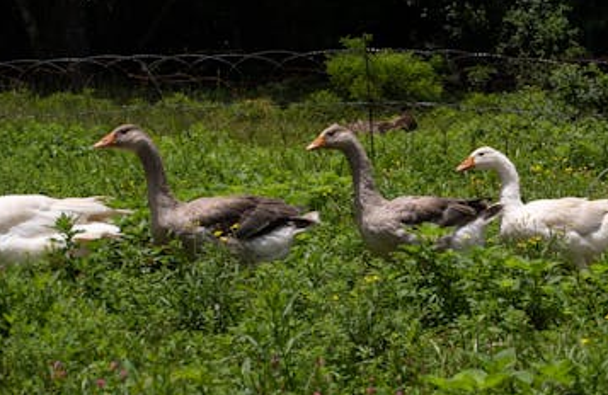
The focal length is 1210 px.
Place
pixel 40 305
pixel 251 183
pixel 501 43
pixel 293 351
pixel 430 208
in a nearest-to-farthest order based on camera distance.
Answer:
pixel 293 351
pixel 40 305
pixel 430 208
pixel 251 183
pixel 501 43

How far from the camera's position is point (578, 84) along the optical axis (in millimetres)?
18006

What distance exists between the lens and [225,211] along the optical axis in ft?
26.5

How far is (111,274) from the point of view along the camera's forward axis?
7.00 m

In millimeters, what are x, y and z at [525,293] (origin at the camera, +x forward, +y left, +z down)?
(6191, -1140, 496)

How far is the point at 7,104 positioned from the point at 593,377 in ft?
59.5

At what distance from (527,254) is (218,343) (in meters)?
2.46

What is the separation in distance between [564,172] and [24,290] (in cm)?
705

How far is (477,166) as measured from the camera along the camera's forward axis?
29.8 feet

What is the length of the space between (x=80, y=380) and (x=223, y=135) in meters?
10.3

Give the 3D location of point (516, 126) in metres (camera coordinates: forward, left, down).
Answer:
(14.92, -2.64, -0.88)

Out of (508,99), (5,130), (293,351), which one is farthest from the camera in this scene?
(508,99)

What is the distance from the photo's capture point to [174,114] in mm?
18900

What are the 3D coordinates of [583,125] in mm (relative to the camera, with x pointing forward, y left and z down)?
(15359, -3581, -929)

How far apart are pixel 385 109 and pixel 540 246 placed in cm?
1279

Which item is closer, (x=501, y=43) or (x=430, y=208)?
(x=430, y=208)

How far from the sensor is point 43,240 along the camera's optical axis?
7916 mm

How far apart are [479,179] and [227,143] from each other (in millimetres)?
3938

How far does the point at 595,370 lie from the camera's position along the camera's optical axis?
14.9ft

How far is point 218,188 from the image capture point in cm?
989

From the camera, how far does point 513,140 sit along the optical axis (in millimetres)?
14114

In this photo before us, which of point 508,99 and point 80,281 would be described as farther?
point 508,99

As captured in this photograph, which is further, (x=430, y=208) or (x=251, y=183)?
(x=251, y=183)
